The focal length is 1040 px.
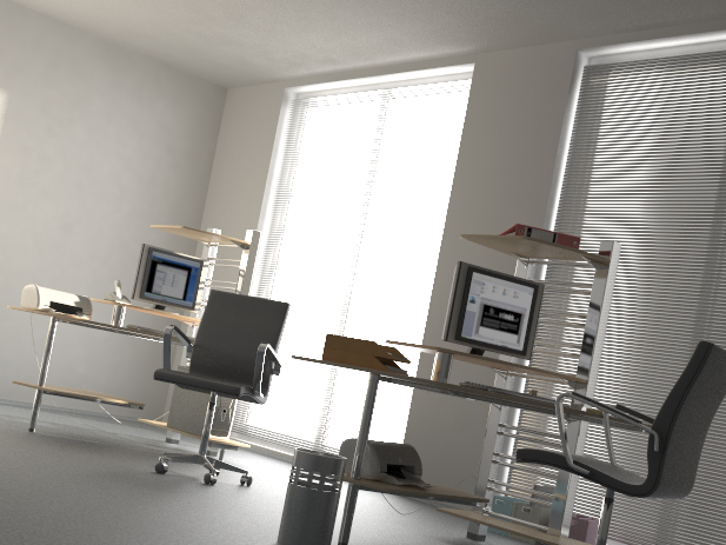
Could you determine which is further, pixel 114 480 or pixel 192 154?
pixel 192 154

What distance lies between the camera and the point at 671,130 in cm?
610

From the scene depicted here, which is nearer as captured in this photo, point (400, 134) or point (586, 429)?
point (586, 429)

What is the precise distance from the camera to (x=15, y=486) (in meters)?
4.03

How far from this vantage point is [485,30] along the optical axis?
6.71m

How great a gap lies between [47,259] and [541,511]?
4431 mm

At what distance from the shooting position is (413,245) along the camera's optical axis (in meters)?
7.30

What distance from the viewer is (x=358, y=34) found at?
721cm

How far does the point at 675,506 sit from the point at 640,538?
0.88 ft

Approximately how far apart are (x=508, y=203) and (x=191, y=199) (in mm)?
3309

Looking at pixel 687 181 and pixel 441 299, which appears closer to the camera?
pixel 687 181

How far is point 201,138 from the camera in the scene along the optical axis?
9.03 metres

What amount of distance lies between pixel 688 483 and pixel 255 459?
3.84 m

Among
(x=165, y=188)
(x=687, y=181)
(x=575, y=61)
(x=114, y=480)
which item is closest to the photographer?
(x=114, y=480)

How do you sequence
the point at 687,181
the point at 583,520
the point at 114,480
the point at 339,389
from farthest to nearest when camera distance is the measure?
the point at 339,389 → the point at 687,181 → the point at 583,520 → the point at 114,480

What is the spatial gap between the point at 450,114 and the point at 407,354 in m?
1.68

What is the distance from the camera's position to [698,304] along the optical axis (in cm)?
574

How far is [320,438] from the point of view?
7.55 meters

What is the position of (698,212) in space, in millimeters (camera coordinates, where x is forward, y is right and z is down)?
(5862, 1814, -320)

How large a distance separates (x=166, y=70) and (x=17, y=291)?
2.27 metres

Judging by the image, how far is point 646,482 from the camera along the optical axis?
12.5ft

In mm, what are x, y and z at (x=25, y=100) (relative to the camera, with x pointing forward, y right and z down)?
(7878, -2575, -1312)

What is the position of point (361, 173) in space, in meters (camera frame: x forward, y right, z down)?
(8.02, -0.01, -0.75)
